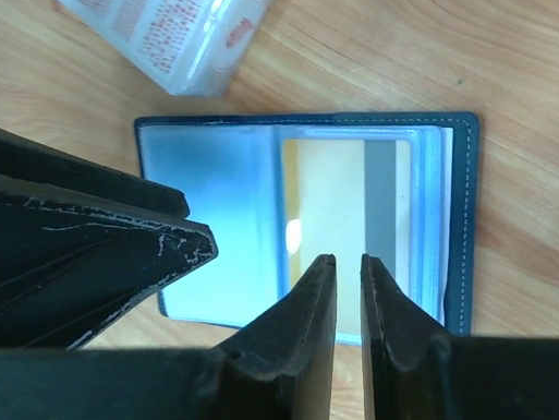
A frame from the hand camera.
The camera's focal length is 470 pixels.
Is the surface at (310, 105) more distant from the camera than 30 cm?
no
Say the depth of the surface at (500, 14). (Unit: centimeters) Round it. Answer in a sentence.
The depth is 16 cm.
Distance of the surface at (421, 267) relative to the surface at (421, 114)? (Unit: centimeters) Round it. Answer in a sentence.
I'd say 6 cm.
